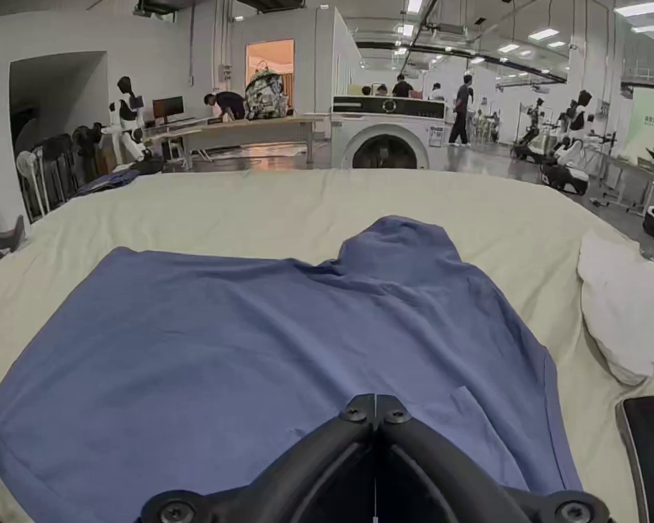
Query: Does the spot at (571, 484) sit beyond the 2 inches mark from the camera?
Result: yes
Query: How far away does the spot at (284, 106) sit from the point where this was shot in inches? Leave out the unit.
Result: 54.2
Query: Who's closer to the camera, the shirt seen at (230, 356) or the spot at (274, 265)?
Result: shirt seen at (230, 356)
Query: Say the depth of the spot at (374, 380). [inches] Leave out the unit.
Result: 9.9
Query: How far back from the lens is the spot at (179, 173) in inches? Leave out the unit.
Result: 42.8
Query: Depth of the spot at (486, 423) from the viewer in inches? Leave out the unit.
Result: 7.5
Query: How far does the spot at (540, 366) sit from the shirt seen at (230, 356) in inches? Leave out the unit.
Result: 12.7
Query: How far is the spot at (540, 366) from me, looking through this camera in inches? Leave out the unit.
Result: 8.7
